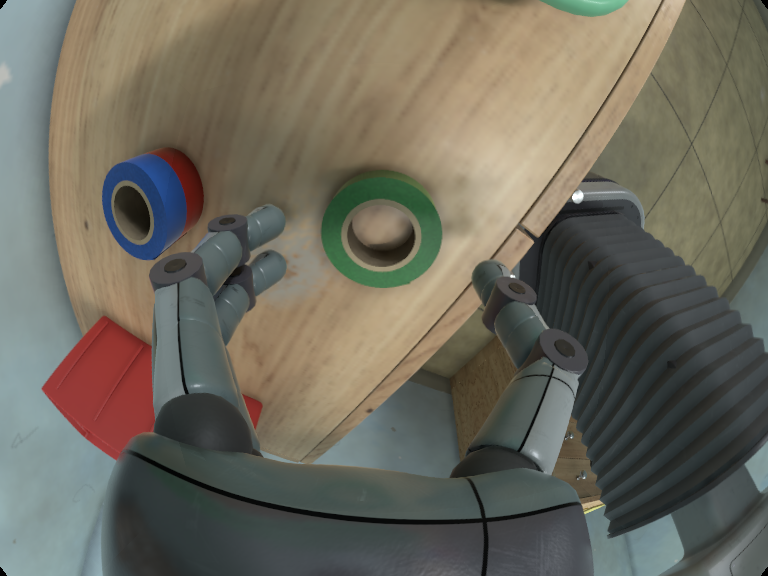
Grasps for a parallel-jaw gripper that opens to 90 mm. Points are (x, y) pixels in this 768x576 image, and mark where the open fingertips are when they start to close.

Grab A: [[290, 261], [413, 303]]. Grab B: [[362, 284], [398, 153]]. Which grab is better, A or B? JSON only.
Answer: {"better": "B", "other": "slips"}

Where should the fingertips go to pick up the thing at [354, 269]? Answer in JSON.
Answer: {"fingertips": [[308, 218], [455, 236]]}

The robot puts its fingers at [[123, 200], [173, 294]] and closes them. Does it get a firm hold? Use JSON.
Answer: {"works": false, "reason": "slips"}

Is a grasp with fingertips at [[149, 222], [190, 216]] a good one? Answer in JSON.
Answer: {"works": false, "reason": "too_narrow"}

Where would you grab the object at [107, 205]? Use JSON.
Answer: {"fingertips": [[141, 139], [186, 252]]}

